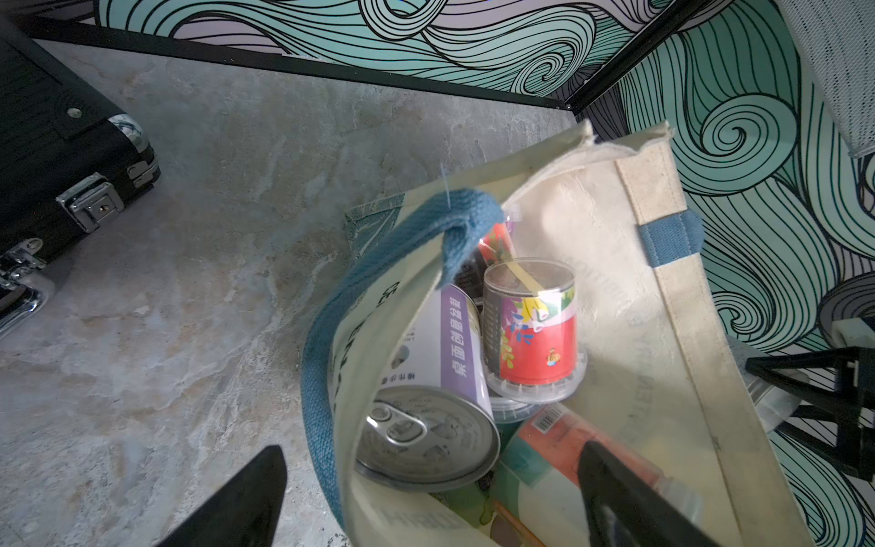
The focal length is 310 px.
Would you say the red-labelled jar at column 534, row 332 is less than 2 inches from the gripper's fingertips? Write 1 for yes and 0 for no.
Answer: 0
